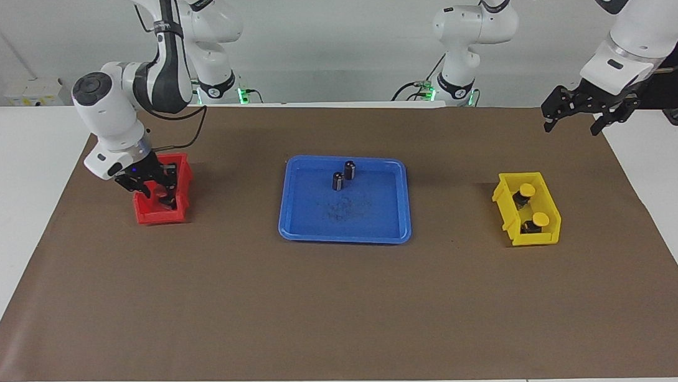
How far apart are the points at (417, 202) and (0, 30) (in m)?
1.901
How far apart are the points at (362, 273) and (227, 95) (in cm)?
78.3
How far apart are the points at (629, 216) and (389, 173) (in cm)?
65.0
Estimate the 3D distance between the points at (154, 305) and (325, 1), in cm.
132.3
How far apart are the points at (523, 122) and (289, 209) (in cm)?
79.4
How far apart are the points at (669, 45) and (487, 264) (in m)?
0.566
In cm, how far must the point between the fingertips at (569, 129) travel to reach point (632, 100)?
11.3
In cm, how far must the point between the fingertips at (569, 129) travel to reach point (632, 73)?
20.9
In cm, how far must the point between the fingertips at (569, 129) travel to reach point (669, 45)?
23.4
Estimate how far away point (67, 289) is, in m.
0.882
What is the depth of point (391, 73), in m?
1.934
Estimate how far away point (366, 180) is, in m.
1.077
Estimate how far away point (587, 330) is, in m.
0.850
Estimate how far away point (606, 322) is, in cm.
86.1
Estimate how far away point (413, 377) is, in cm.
78.8
